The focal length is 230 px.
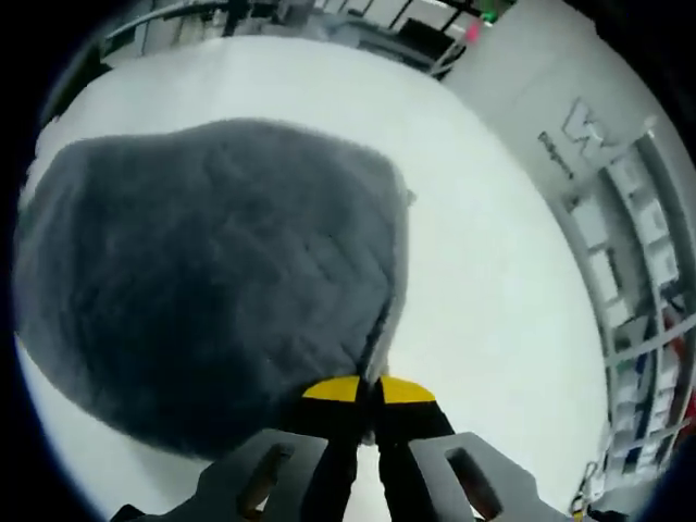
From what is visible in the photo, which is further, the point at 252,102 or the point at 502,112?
the point at 502,112

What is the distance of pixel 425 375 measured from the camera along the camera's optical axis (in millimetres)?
142

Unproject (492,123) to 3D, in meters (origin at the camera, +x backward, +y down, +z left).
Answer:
(-1.744, -1.518, -1.329)

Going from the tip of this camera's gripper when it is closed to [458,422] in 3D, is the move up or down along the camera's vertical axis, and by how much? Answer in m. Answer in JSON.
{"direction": "down", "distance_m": 0.060}

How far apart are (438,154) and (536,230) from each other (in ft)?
0.940

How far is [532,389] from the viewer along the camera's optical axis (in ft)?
0.621

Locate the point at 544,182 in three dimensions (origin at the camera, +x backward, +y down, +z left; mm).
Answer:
(-1609, -863, -1764)

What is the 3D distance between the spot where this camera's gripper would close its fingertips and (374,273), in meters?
0.057

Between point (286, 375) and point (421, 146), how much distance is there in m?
0.305

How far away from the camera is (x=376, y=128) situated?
0.245 metres

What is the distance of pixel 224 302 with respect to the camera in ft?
0.313

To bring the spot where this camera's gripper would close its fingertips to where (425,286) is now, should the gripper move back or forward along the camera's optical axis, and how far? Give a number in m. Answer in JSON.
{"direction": "forward", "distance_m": 0.045}

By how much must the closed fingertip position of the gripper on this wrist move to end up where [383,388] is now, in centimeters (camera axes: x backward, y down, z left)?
(3.8, -0.5, 0.2)

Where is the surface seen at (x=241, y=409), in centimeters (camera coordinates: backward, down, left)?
(-8.3, 6.5, 5.7)

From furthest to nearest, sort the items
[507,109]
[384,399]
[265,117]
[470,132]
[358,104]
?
[507,109] > [470,132] > [358,104] > [265,117] > [384,399]

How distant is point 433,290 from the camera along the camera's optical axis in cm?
17.5

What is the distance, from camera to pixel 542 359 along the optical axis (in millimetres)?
219

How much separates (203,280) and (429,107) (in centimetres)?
52.2

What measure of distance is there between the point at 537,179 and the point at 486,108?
35.49 inches

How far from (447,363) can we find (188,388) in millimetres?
164

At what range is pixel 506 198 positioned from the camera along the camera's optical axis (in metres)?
0.351

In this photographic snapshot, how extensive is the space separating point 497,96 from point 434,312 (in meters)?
2.593

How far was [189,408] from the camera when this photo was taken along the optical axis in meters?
0.070

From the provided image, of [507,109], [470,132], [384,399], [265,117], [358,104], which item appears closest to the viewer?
[384,399]

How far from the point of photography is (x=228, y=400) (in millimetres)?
82

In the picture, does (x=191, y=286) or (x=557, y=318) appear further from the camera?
(x=557, y=318)

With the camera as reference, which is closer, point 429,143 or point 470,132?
point 429,143
